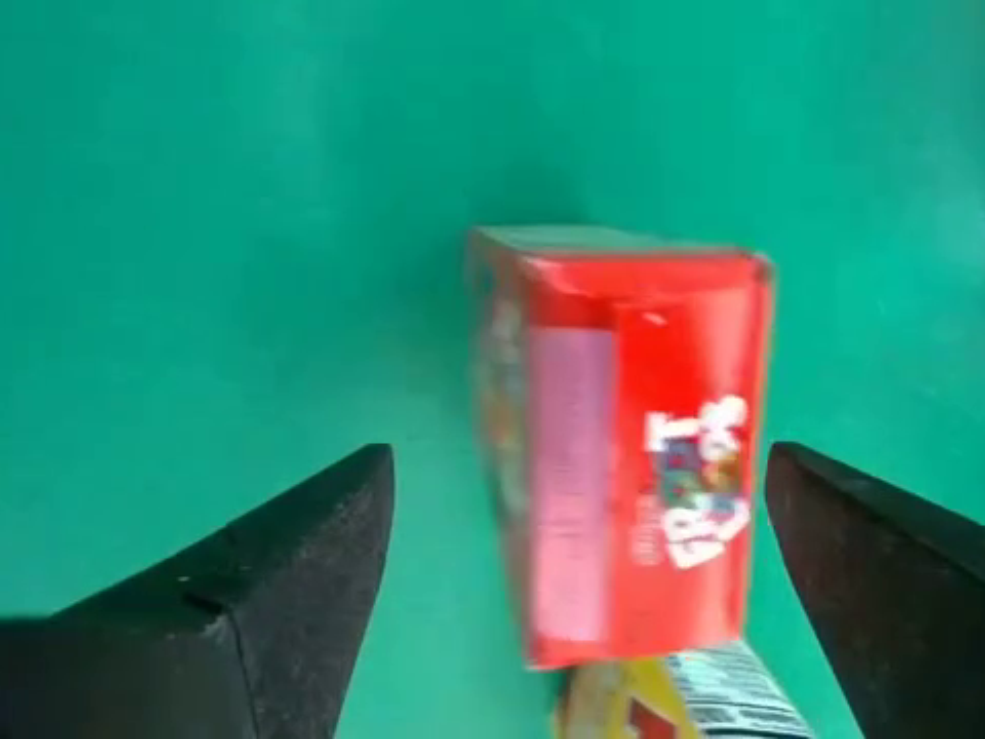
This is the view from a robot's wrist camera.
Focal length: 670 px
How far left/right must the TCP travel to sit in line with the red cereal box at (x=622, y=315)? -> Right 3 mm.
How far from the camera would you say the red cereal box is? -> 103 mm.
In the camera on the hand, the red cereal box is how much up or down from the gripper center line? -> Up 27 mm.
